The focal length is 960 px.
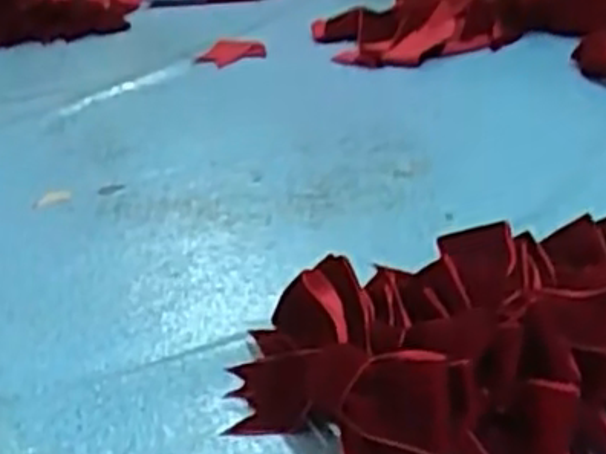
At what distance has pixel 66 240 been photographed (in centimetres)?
67.0

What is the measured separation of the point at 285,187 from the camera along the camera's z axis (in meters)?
0.708

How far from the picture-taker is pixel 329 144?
773 millimetres

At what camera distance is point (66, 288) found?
1.995 ft

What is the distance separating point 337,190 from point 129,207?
5.99 inches

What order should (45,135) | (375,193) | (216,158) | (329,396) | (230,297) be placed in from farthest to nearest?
(45,135), (216,158), (375,193), (230,297), (329,396)

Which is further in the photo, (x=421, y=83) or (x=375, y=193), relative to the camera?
(x=421, y=83)

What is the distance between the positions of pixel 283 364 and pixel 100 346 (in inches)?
5.00

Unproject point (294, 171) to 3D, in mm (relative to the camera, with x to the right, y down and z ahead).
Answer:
(-7, -42, 729)

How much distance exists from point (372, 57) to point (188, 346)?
51.7 centimetres

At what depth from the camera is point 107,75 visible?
97.2 centimetres

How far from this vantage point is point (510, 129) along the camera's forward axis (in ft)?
2.595

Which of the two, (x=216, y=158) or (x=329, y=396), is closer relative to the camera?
(x=329, y=396)

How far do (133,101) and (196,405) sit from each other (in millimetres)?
487

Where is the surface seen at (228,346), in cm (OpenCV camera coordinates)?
(-4.0, 6.5, 52.2)

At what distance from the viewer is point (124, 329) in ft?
1.817

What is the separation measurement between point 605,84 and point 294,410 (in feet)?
1.730

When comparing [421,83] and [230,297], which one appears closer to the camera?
[230,297]

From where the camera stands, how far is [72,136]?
0.847 m

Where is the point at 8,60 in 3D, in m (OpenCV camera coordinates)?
(-0.329, -0.187, 1.045)

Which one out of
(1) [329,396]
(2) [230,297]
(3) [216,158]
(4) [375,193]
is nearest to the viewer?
(1) [329,396]

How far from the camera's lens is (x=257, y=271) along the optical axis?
60.7 cm

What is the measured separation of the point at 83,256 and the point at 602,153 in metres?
0.387
